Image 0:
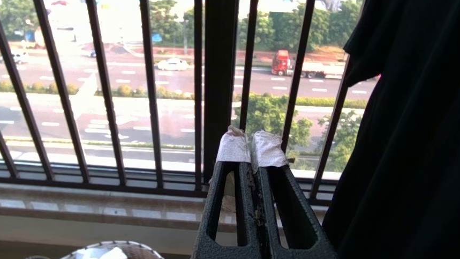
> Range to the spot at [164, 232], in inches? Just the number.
49.9
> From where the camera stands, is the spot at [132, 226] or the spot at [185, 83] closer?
spot at [185, 83]
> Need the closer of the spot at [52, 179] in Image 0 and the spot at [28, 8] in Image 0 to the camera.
spot at [28, 8] in Image 0
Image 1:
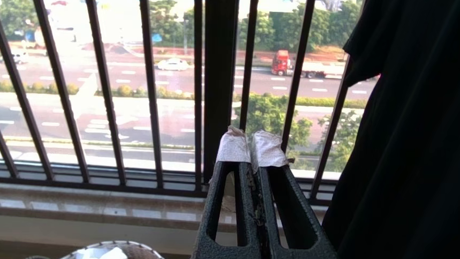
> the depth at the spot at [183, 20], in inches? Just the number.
36.5
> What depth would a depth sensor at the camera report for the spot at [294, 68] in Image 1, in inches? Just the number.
39.7
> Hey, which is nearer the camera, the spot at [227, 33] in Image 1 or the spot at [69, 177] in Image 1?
spot at [227, 33] in Image 1
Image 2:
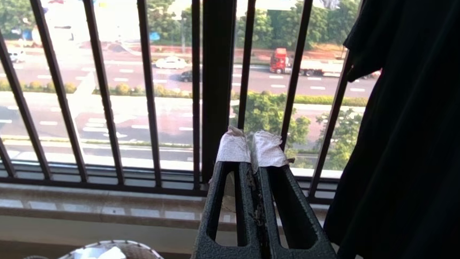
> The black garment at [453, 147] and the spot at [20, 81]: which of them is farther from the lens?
spot at [20, 81]
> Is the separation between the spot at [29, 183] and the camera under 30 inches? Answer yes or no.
No
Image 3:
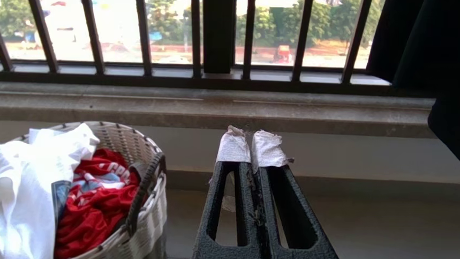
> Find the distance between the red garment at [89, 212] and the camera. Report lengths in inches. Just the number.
20.8
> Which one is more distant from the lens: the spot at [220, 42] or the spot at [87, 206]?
spot at [220, 42]
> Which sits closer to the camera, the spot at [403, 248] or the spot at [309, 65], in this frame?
spot at [403, 248]
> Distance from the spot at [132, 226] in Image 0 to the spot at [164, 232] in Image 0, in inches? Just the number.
4.6
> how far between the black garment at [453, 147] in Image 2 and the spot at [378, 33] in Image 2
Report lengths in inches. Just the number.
6.3
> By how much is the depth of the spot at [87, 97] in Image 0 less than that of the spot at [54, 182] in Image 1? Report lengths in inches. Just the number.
6.4
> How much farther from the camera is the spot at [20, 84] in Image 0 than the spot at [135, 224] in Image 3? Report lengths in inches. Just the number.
19.5
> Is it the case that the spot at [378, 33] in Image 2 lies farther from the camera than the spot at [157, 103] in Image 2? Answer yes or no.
No
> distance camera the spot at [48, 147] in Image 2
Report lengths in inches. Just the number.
47.1
